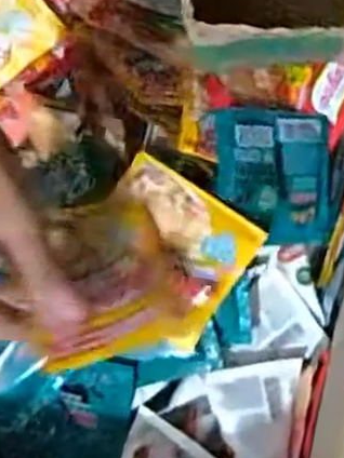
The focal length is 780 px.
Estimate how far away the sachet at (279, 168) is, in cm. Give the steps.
Edges: (270, 107), (270, 245)
True size ≈ 8.2 cm
Size in pixels = 245 - 107 = 138 px
Depth = focal length * true size / size in pixels = 780 * 8.2 / 138 = 46.3 cm
